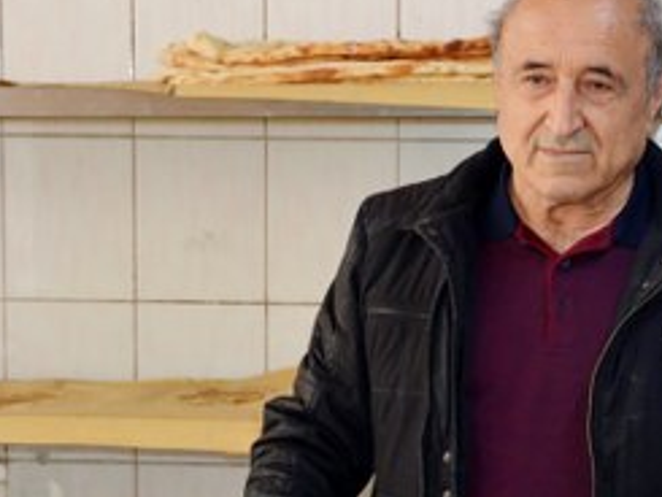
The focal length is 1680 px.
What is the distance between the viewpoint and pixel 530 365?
2.22 meters

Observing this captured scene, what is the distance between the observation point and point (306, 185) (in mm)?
3521

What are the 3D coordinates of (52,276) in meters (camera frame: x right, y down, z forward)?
(-0.57, 0.06, 3.58)

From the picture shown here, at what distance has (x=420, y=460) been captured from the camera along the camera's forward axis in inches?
86.7

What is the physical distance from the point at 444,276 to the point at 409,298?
0.21ft

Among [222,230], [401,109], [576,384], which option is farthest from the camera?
[222,230]

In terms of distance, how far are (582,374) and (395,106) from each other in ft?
2.93

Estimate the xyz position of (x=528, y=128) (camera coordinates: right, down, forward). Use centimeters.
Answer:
(26, -16, 220)

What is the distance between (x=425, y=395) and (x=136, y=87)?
1.16 m

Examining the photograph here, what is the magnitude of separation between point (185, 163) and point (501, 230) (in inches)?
53.6

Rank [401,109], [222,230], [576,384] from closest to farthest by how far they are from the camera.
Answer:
1. [576,384]
2. [401,109]
3. [222,230]

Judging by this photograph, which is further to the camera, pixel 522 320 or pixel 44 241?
pixel 44 241

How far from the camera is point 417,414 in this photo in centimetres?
222

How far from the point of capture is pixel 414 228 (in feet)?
7.55

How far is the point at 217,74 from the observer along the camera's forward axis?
3076mm

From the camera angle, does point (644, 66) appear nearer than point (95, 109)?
Yes

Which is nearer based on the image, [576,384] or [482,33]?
[576,384]

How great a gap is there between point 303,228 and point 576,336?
53.9 inches

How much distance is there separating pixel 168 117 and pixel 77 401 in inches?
23.5

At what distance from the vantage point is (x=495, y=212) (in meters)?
2.32

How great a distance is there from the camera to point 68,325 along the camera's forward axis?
358 centimetres

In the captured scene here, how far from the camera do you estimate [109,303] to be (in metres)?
3.57

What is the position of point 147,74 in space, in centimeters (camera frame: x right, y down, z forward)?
(-37, -35, 353)
